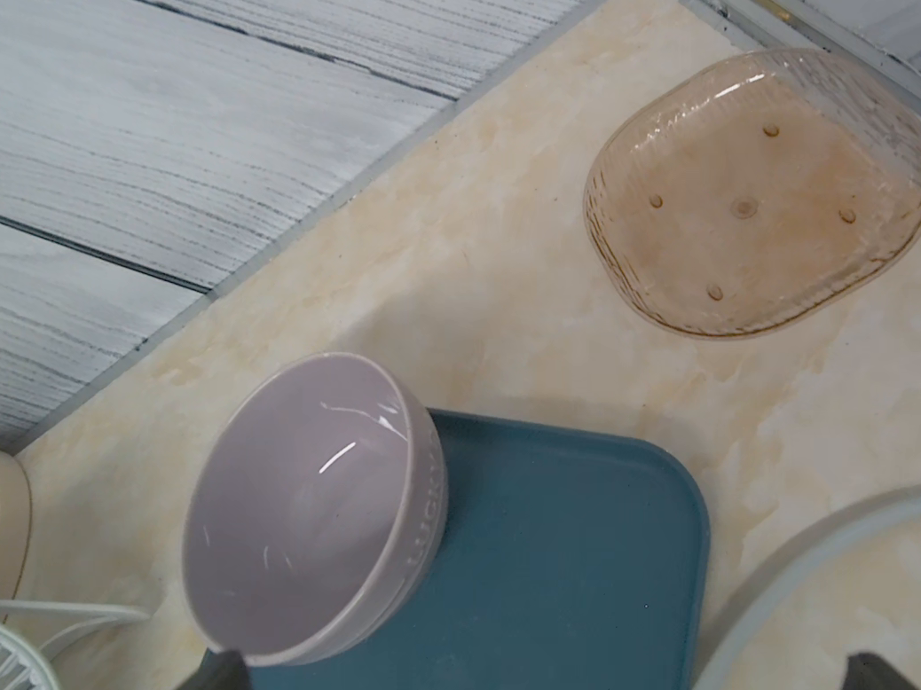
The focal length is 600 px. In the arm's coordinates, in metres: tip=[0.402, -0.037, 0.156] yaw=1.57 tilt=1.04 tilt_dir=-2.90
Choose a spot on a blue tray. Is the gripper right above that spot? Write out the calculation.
Blue tray: pixel (538, 584)
Where the gripper would land: (701, 670)
Gap right in the picture: about -0.064 m
Gap up in the picture: about 0.028 m
Picture right, in the arm's axes = (cos(yaw), sin(yaw)) = (cos(1.57), sin(1.57)) = (0.001, 1.000)
Picture up, in the arm's axes = (-sin(yaw), cos(yaw)) = (-1.000, 0.001)
Move = gap right * picture right + gap up * picture up = -0.064 * (0.001, 1.000) + 0.028 * (-1.000, 0.001) = (-0.028, -0.064) m
Goal = tip + move = (0.402, -0.037) + (-0.028, -0.064) = (0.374, -0.101) m
Length of the move = sqrt((-0.028)^2 + (-0.064)^2) = 0.070 m
Lined up (within 0.02 m)? 0.070 >= 0.02, so no
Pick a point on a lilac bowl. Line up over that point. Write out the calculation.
Lilac bowl: pixel (308, 503)
Where the gripper would land: (701, 670)
Gap right in the picture: about -0.171 m
Gap up in the picture: about 0.062 m
Picture right, in the arm's axes = (cos(yaw), sin(yaw)) = (cos(1.57), sin(1.57)) = (0.001, 1.000)
Picture up, in the arm's axes = (-sin(yaw), cos(yaw)) = (-1.000, 0.001)
Move = gap right * picture right + gap up * picture up = -0.171 * (0.001, 1.000) + 0.062 * (-1.000, 0.001) = (-0.062, -0.171) m
Goal = tip + move = (0.402, -0.037) + (-0.062, -0.171) = (0.340, -0.208) m
Length of the move = sqrt((-0.062)^2 + (-0.171)^2) = 0.182 m
Lined up already (within 0.02 m)? 0.182 >= 0.02, so no
